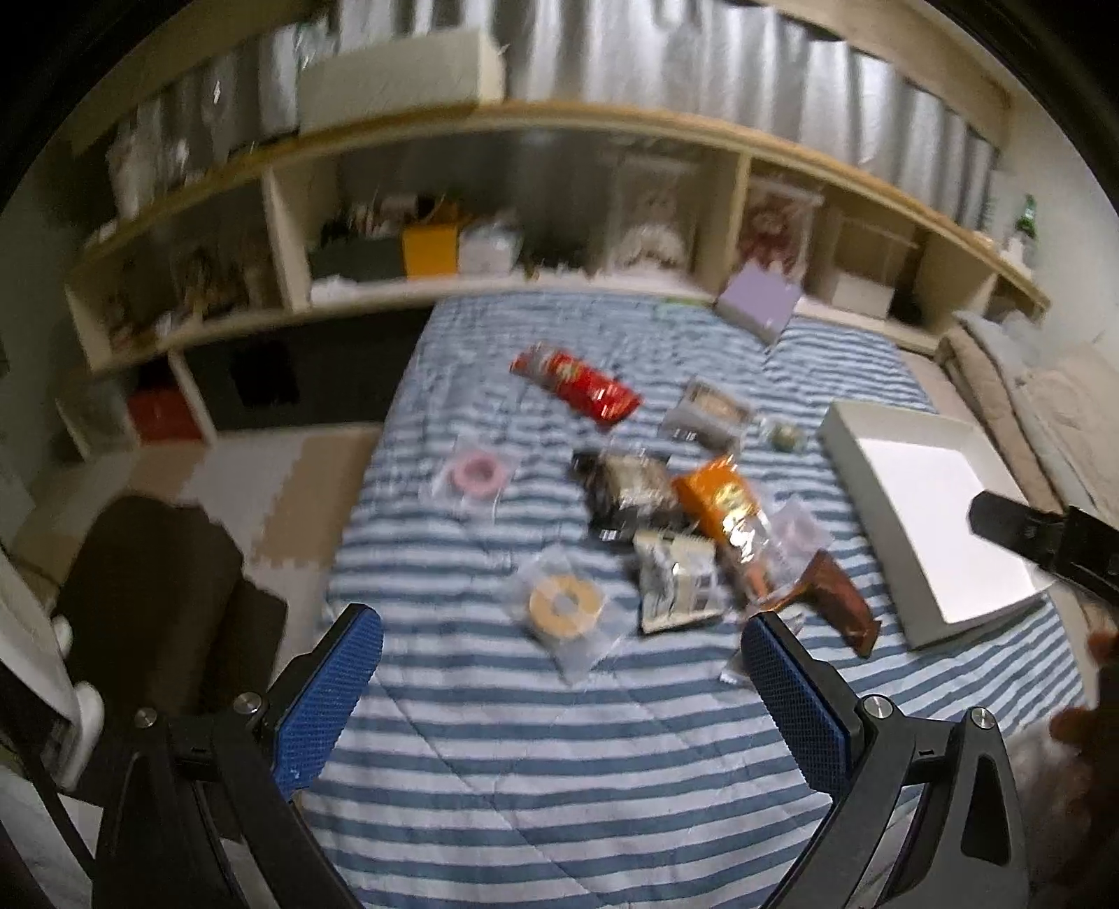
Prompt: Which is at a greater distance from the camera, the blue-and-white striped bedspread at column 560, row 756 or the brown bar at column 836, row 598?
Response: brown bar

